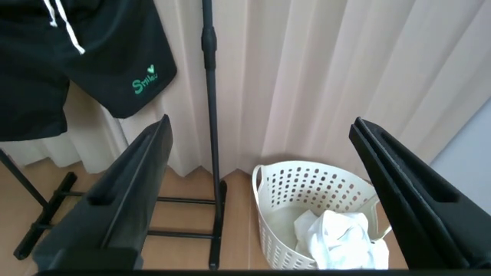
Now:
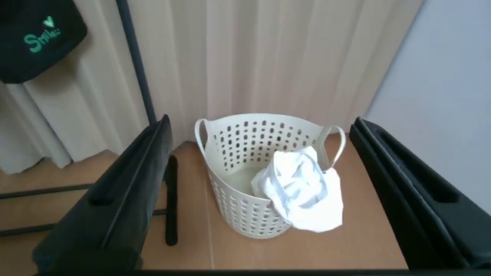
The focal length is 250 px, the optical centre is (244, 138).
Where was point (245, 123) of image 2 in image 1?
[298, 169]
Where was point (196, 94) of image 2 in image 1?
[256, 131]
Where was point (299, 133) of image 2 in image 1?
[351, 187]
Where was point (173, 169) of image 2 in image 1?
[223, 193]
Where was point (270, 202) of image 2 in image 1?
[314, 262]
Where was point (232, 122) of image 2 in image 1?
[286, 166]
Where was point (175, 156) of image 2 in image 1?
[225, 182]
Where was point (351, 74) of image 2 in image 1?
[416, 134]
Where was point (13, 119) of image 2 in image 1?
[101, 129]
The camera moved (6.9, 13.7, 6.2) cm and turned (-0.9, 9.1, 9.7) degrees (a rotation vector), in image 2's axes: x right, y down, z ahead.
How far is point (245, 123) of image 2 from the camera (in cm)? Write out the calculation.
Same point in image 1: (298, 169)
Lens distortion: small
Corrected for the turn = (298, 169) rotated by (0.9, -9.1, -9.7) degrees = (262, 158)
Parallax in y = 158 - 123 = 35 px
Pixels from centre = 158 - 138 = 20 px
Depth = (focal length × move down - pixels from centre × move ahead) / parallax = (250 × 13.7 - 20 × 6.2) / 35 = (3425 - 124) / 35 = 3301 / 35 = 94.3 cm
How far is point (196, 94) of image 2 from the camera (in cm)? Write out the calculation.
Same point in image 1: (256, 131)
Lens distortion: small
Corrected for the turn = (256, 131) rotated by (0.9, -9.1, -9.7) degrees = (215, 128)
Parallax in y = 128 - 94 = 34 px
Pixels from centre = 128 - 138 = -10 px
Depth = (focal length × move down - pixels from centre × move ahead) / parallax = (250 × 13.7 - (-10) × 6.2) / 34 = (3425 - (-62)) / 34 = 3487 / 34 = 102.6 cm
